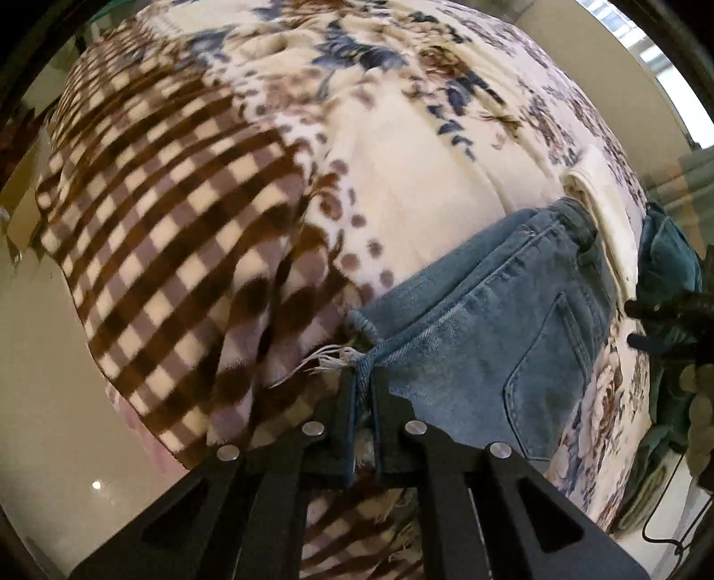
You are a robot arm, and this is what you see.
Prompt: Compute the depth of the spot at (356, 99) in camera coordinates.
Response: ~16.8 centimeters

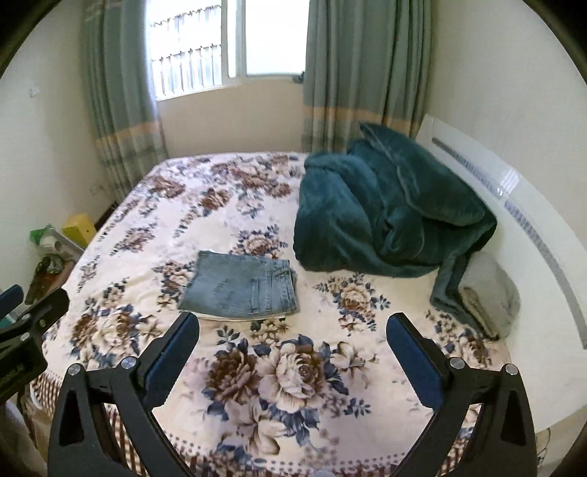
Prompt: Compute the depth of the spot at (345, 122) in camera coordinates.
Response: ~143.9 centimeters

